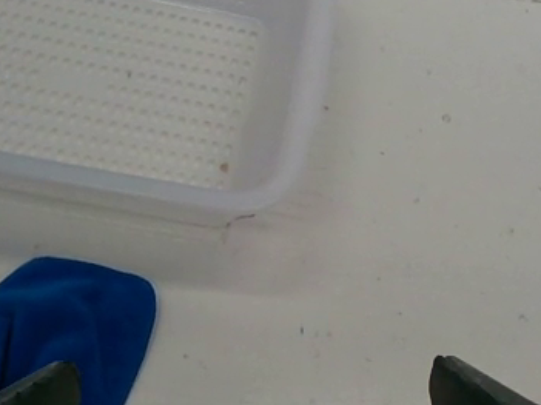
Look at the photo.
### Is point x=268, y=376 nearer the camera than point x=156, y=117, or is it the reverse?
point x=268, y=376

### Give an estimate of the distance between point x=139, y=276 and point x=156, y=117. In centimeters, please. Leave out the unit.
12.9

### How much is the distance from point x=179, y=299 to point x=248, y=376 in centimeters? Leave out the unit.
6.8

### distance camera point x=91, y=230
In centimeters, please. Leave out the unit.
41.0

